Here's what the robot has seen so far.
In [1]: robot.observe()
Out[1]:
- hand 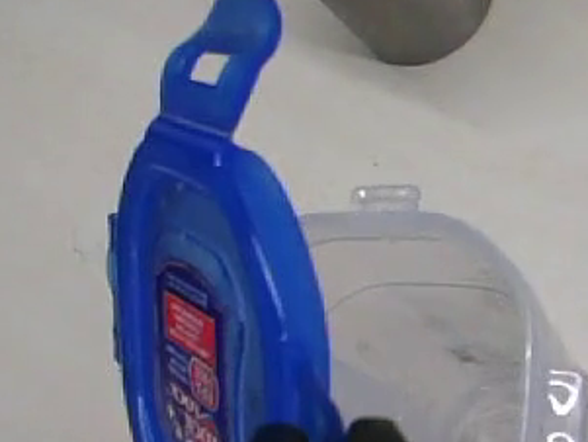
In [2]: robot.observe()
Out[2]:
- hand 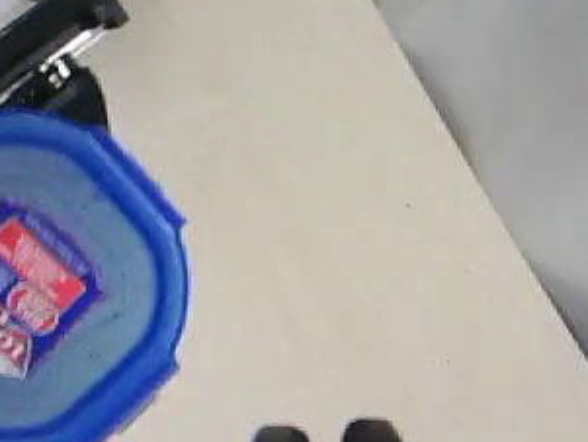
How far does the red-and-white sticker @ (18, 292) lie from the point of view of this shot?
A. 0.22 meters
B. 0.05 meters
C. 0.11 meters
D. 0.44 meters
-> A.
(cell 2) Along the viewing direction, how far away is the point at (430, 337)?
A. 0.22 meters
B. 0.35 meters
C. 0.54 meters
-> C.
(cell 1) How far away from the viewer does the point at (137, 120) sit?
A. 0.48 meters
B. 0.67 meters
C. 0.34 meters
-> A.
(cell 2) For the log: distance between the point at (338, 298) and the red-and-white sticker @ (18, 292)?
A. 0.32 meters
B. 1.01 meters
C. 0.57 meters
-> A.
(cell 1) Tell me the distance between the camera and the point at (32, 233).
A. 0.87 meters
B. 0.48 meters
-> B.
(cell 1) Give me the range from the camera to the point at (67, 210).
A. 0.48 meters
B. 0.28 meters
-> A.
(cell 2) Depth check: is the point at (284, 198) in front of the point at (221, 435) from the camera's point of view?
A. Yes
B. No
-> B.
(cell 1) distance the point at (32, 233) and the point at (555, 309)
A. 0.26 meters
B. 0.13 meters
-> A.
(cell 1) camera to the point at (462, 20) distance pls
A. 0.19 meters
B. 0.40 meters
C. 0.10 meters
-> B.
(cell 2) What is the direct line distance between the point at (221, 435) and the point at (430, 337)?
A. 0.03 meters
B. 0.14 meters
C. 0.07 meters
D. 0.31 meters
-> B.
